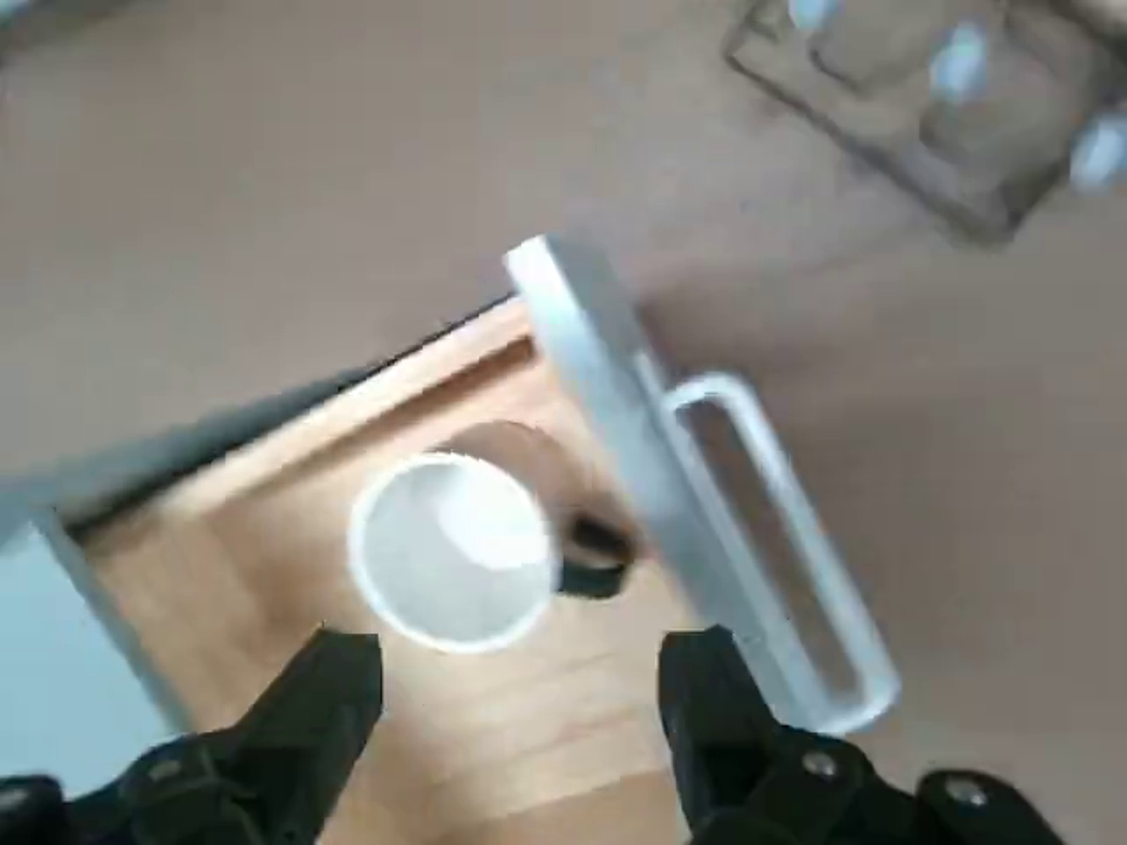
How is the cup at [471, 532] positioned relative to the camera? Give its x, y, z in millimeters, where the axes are x forward, y left, z up.
[368, 53, -56]
Relative to the camera, where is the white handle? Axes are x forward, y left, z up; units are millimeters.
[287, -113, -120]
